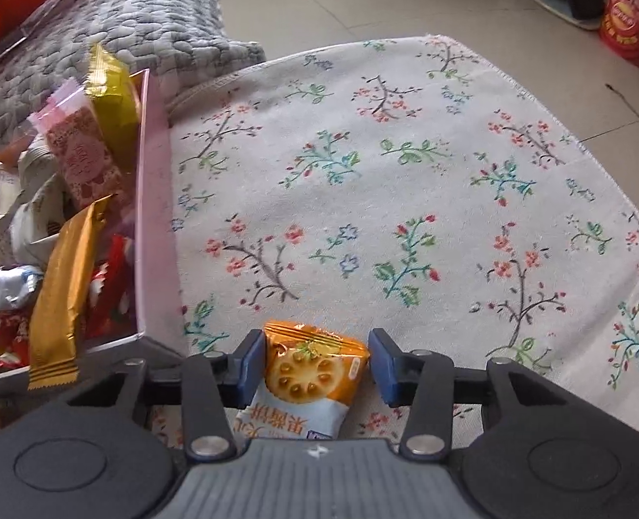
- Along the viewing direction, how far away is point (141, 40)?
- 0.233 m
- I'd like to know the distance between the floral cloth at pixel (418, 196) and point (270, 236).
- 0.086 m
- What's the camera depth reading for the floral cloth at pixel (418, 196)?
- 0.200 m
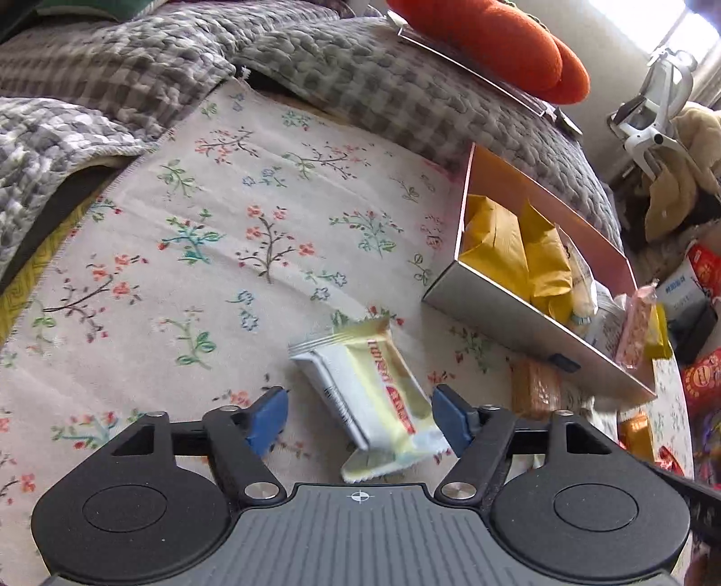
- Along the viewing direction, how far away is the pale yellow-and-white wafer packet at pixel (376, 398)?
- 0.162 m
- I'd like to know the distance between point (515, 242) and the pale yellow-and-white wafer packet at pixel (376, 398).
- 0.157 m
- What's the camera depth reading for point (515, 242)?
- 0.228 m
